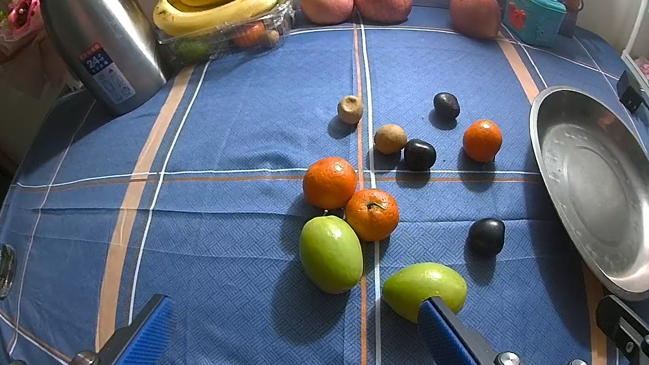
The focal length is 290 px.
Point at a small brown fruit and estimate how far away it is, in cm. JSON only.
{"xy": [390, 138], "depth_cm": 21.7}
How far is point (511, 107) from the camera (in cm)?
23.0
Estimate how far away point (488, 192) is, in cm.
20.1
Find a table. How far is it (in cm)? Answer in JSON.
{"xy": [241, 351], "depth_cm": 18.7}
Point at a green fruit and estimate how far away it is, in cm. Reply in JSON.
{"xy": [424, 288], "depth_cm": 15.6}
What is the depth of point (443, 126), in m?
0.24
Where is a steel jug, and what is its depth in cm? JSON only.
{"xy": [100, 29], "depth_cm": 24.0}
